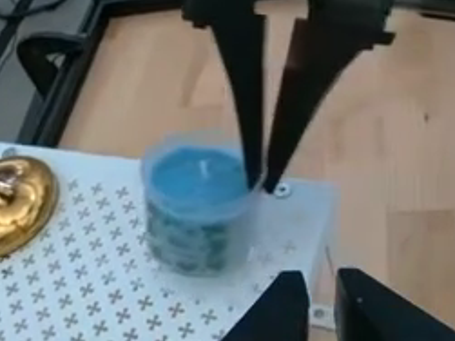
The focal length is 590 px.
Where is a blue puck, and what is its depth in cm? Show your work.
Pixel: (196, 200)
Edge pixels: (197, 146), (197, 274)
Span in the image = 274 - 146 = 128 px
Real span ≈ 5.6 cm
Distance from the camera = focal length × real span / span in the image = 590 × 5.6 / 128 = 25.8 cm
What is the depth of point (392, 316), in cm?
8.3
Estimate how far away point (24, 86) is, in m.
2.111
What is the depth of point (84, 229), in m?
0.296
